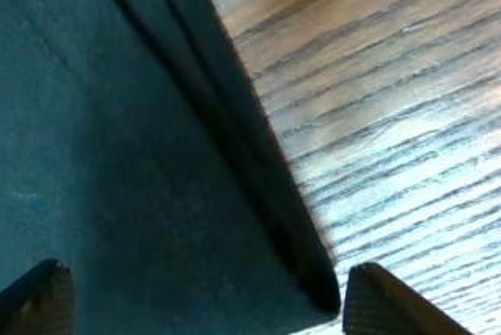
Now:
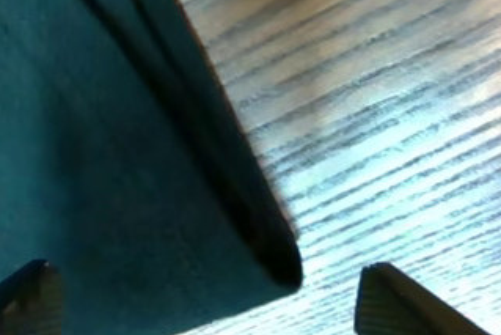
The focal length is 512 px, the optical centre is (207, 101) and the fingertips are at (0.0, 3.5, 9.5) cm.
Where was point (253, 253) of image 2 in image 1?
[294, 280]
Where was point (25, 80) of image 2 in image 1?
[79, 108]
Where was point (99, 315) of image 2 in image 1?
[141, 334]
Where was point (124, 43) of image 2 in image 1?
[176, 75]
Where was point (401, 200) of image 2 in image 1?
[439, 230]
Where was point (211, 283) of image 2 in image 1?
[252, 308]
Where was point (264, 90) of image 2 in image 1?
[307, 121]
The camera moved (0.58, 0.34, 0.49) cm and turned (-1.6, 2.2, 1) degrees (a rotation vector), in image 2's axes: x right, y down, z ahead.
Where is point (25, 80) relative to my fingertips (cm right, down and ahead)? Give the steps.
Same point in image 1: (79, 108)
Lens distortion: small
With the camera's turn undone = (79, 108) rotated by (1.6, -2.2, -1) degrees = (58, 96)
Parallax in x = 58 - 25 = 33 px
Pixels from centre = 58 - 207 = -149 px
Depth = (focal length × move right - pixels from centre × move ahead) / parallax = (512 × 0.58 - (-149) × 0.49) / 33 = (296.96 - (-73.01)) / 33 = 369.97 / 33 = 11.2 cm
Right of the camera = (x - centre x) × depth / focal length = (25 - 207) × 11.2 / 512 = -4.0 cm
Down from the camera = (y - centre y) × depth / focal length = (80 - 101) × 11.2 / 512 = -0.5 cm
From the fingertips = (right, down, depth) - fingertips = (-4.0, -0.5, 11.2) - (0.0, 3.5, 9.5) = (-4.0, -4.0, 1.7) cm
Is that point where the fingertips would close? no
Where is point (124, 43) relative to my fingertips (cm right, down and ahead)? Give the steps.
Same point in image 1: (176, 75)
Lens distortion: small
With the camera's turn undone = (176, 75) rotated by (1.6, -2.2, -1) degrees = (156, 61)
Parallax in x = 156 - 124 = 32 px
Pixels from centre = 156 - 207 = -51 px
Depth = (focal length × move right - pixels from centre × move ahead) / parallax = (512 × 0.58 - (-51) × 0.49) / 32 = (296.96 - (-24.99)) / 32 = 321.95 / 32 = 10.1 cm
Right of the camera = (x - centre x) × depth / focal length = (124 - 207) × 10.1 / 512 = -1.6 cm
Down from the camera = (y - centre y) × depth / focal length = (43 - 101) × 10.1 / 512 = -1.1 cm
From the fingertips = (right, down, depth) - fingertips = (-1.6, -1.1, 10.1) - (0.0, 3.5, 9.5) = (-1.6, -4.6, 0.6) cm
Is that point where the fingertips would close? no
